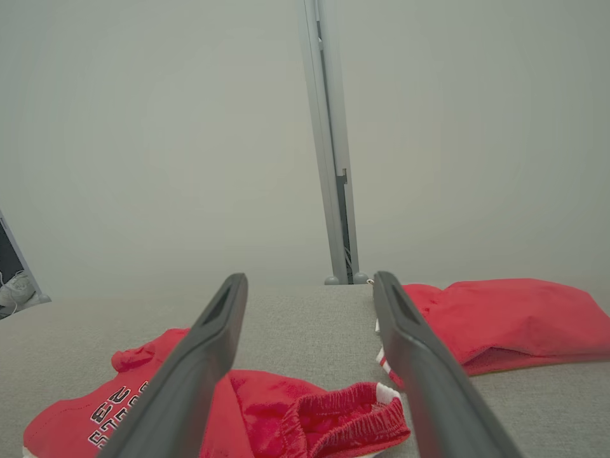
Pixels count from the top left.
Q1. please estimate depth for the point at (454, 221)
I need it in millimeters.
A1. 713

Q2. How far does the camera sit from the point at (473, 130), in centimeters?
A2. 66.0

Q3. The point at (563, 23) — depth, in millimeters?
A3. 583

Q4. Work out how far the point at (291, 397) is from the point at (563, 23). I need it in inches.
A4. 31.2

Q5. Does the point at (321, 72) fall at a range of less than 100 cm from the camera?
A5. yes

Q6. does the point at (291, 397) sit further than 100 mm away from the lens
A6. yes

